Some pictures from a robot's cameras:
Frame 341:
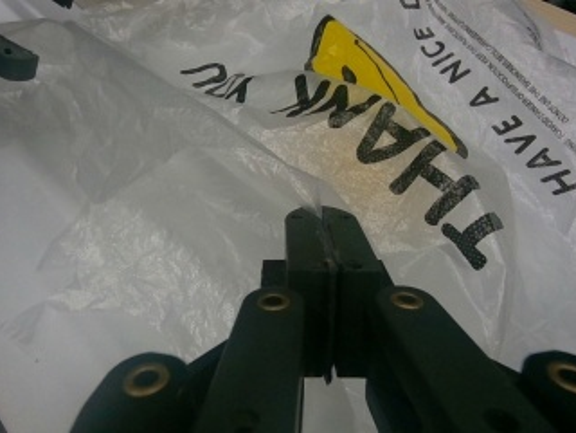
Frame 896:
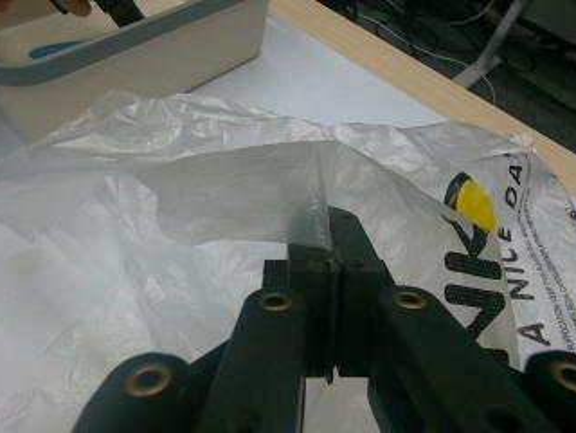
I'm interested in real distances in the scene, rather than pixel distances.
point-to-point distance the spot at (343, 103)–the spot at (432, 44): 152.7 cm
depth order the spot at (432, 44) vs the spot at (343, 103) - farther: the spot at (432, 44)
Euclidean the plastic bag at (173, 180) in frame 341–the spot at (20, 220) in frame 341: 9.0 cm
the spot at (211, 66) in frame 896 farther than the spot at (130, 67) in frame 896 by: 7.2 cm
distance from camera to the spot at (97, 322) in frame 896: 23.9 cm
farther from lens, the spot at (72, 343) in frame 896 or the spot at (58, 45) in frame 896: the spot at (58, 45) in frame 896
